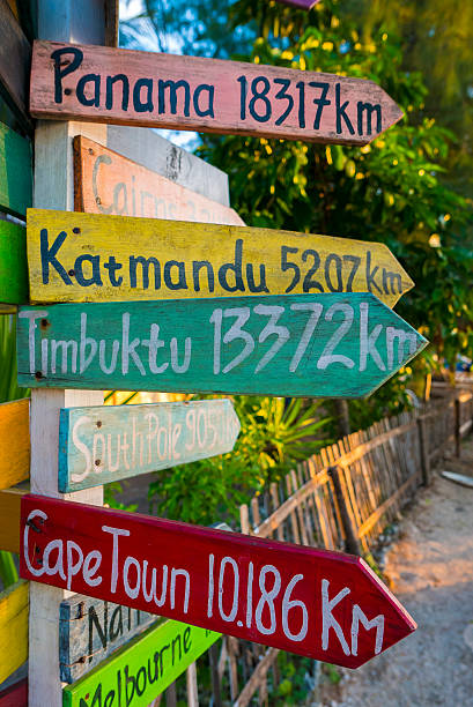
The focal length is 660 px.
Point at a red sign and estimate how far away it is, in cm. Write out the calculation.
Pixel: (214, 578)
Edges: (23, 533), (415, 626)
Size in the image = √((415 − 23)² + (626 − 533)²) = 403 px
Actual size ≈ 56.4 cm
Distance = focal length × actual size / size in the image = 660 × 56.4 / 403 = 92.4 cm
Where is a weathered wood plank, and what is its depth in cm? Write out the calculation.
Pixel: (219, 345)
Edges: (17, 345), (423, 345)
Size in the image = 423 − 17 = 406 px
Actual size ≈ 57.0 cm
Distance = focal length × actual size / size in the image = 660 × 57.0 / 406 = 92.7 cm
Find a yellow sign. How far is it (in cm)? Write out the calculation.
Pixel: (197, 261)
Edges: (30, 254), (401, 268)
Size in the image = √((401 − 30)² + (268 − 254)²) = 371 px
Actual size ≈ 58.5 cm
Distance = focal length × actual size / size in the image = 660 × 58.5 / 371 = 104.1 cm
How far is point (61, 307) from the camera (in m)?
1.045
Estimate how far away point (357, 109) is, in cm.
108.3
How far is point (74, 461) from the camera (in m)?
1.039
